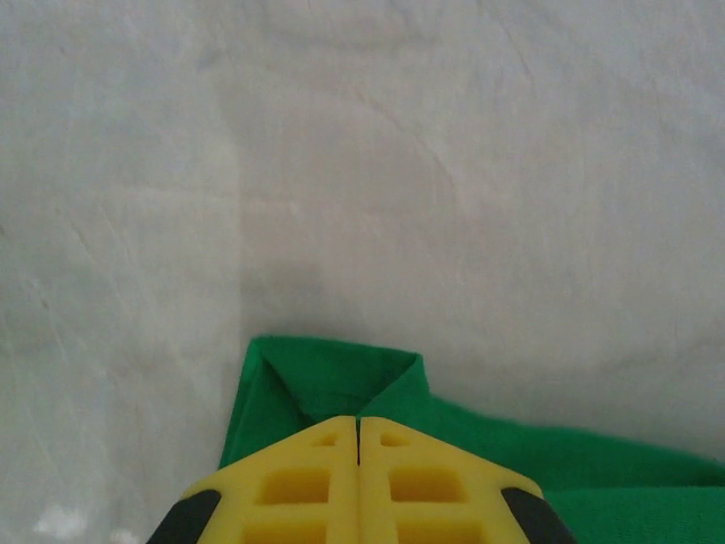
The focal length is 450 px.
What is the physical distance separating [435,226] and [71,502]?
0.15 metres

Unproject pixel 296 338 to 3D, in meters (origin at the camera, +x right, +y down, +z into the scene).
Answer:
(-0.021, 0.023, 0.156)

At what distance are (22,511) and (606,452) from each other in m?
0.20

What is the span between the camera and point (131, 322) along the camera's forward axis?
0.484 ft

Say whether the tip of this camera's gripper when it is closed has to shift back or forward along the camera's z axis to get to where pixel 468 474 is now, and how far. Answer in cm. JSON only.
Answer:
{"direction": "back", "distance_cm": 2.6}

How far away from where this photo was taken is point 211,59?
6.09 inches

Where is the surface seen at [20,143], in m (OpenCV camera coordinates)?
(-0.109, -0.042, 0.144)

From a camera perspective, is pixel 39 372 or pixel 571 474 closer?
pixel 39 372

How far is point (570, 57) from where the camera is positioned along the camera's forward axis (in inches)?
7.02

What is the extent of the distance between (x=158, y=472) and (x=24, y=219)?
94mm

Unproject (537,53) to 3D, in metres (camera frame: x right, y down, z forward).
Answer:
(0.072, -0.088, 0.176)

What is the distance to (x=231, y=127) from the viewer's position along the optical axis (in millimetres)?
155

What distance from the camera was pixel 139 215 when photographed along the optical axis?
0.489 ft

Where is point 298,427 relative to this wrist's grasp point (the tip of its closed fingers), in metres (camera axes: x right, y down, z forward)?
(-0.021, 0.019, 0.063)

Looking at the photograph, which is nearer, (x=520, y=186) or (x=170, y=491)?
(x=170, y=491)

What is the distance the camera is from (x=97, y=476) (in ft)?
0.47

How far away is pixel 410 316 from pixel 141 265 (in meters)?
0.10

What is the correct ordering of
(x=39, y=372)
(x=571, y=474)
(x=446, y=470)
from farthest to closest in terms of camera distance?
(x=571, y=474)
(x=39, y=372)
(x=446, y=470)

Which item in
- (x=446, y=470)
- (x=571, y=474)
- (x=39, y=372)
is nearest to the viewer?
(x=446, y=470)

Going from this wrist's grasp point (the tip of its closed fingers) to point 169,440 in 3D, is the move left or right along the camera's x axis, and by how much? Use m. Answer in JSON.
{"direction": "left", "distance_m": 0.063}

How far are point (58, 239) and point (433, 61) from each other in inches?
5.78

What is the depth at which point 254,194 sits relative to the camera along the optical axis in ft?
0.51

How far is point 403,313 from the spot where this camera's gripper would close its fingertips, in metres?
0.07

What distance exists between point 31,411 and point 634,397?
0.22 metres

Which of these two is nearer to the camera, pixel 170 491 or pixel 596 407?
pixel 170 491

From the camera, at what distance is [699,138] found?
18.7cm

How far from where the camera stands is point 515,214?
172 millimetres
